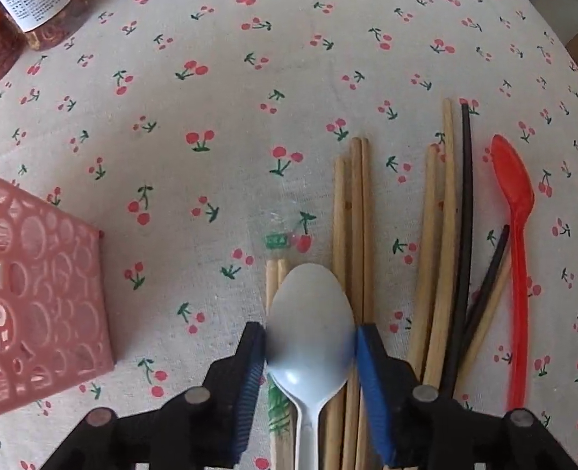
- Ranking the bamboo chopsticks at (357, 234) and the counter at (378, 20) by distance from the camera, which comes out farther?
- the counter
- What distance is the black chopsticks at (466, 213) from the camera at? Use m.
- around 0.142 m
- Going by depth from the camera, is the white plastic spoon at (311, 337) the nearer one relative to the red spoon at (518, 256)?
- yes
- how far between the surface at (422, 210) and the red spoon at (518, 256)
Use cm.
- around 5.6 cm
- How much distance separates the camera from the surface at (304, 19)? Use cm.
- around 16.6 cm
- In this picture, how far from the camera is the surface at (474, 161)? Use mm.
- around 153 mm
